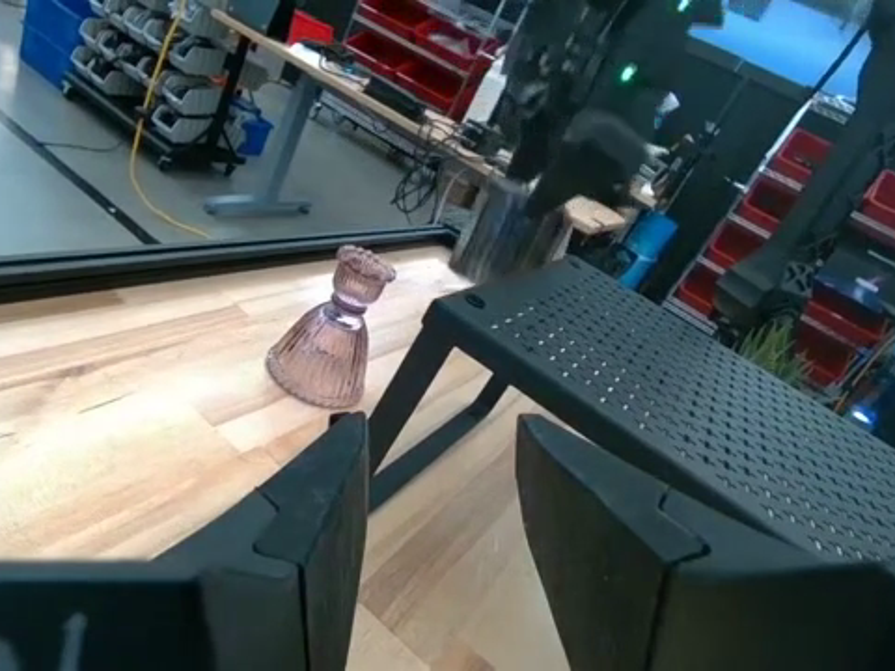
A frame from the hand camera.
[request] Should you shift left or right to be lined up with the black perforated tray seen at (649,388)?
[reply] right
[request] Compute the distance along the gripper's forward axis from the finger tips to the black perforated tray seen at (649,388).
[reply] approximately 13.4 centimeters
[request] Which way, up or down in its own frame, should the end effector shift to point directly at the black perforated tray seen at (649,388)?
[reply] down
